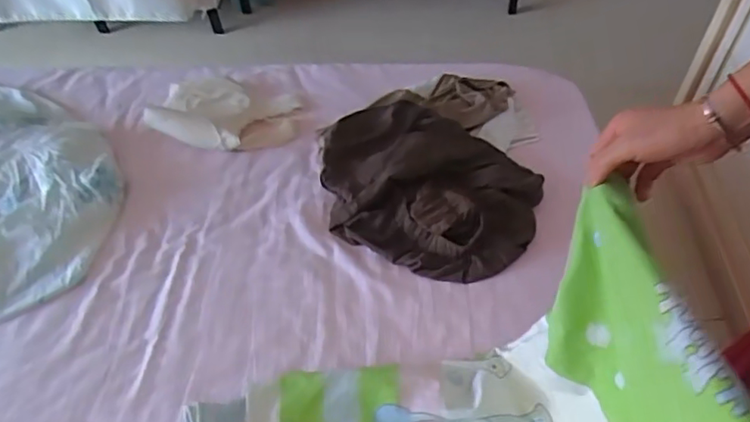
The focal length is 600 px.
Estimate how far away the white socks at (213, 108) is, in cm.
102.2
